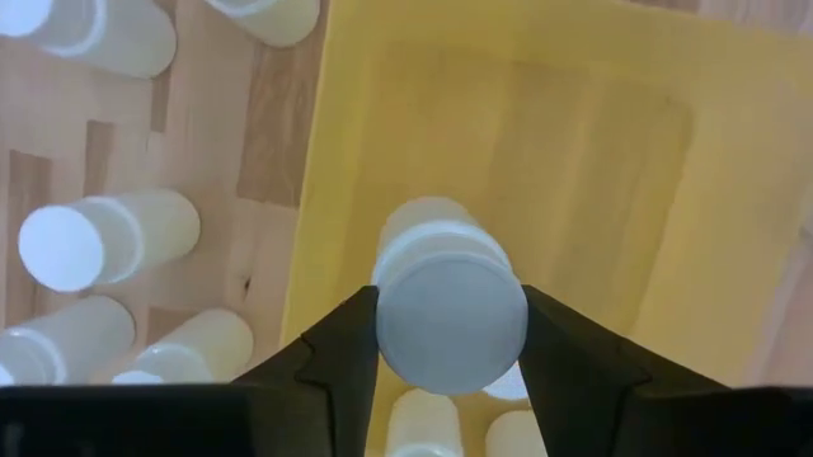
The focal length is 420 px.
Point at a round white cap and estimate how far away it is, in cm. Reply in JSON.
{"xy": [452, 304], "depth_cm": 9.2}
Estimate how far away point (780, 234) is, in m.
0.216
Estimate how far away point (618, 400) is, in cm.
6.1
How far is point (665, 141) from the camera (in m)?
0.212
